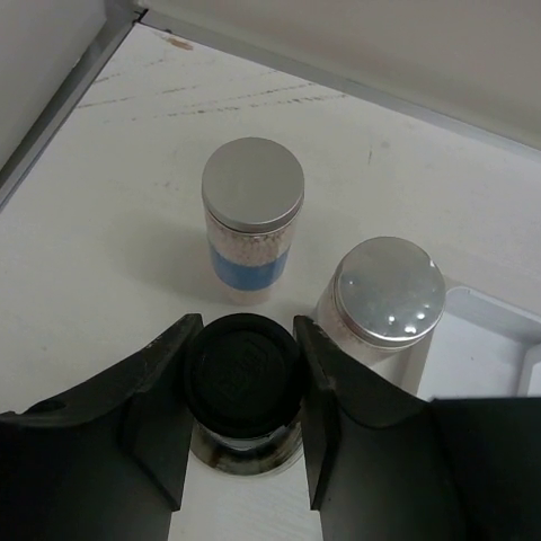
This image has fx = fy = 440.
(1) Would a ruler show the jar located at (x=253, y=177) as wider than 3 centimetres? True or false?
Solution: true
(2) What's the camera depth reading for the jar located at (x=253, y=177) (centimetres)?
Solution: I'd estimate 24.5 centimetres.
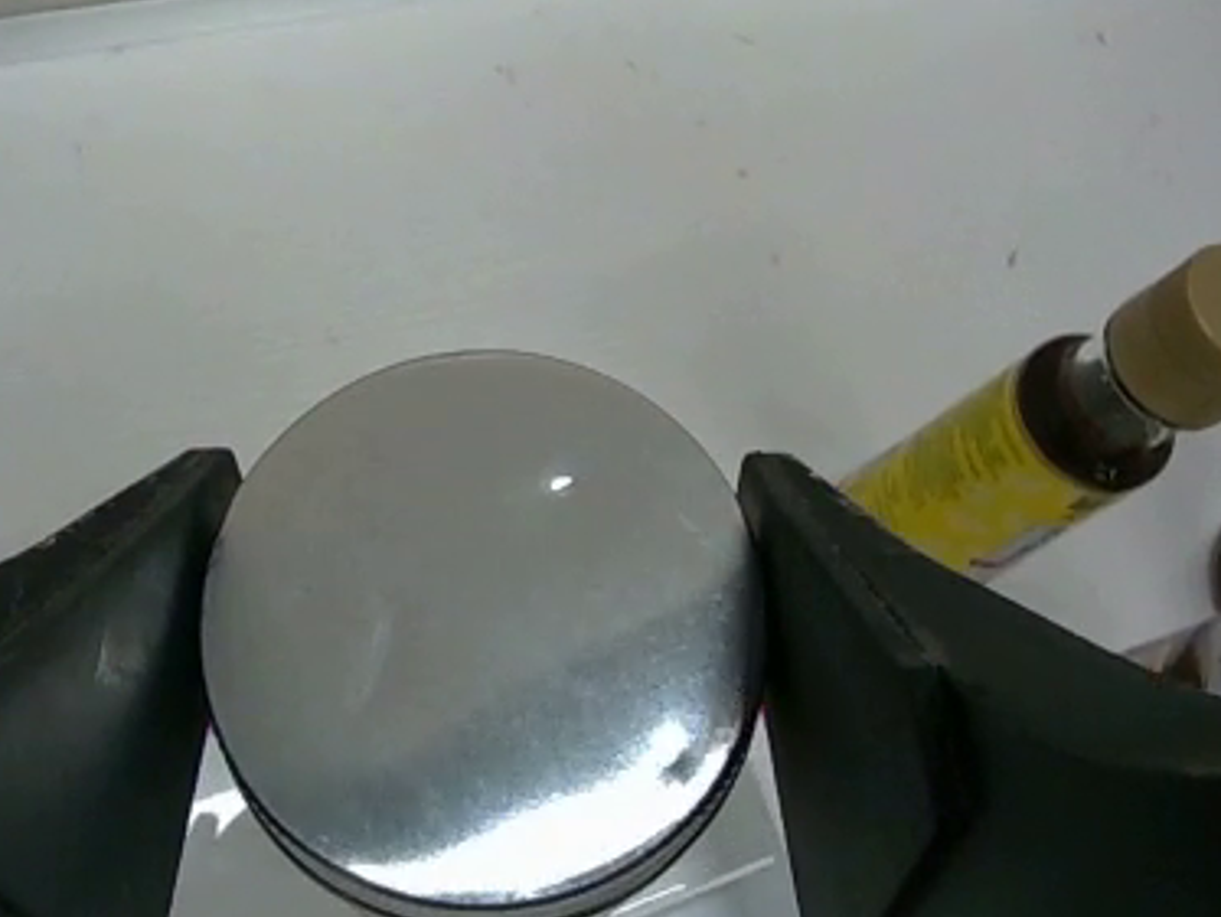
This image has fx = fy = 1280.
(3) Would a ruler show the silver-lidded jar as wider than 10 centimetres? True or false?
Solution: false
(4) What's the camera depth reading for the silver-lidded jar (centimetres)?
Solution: I'd estimate 12.2 centimetres.
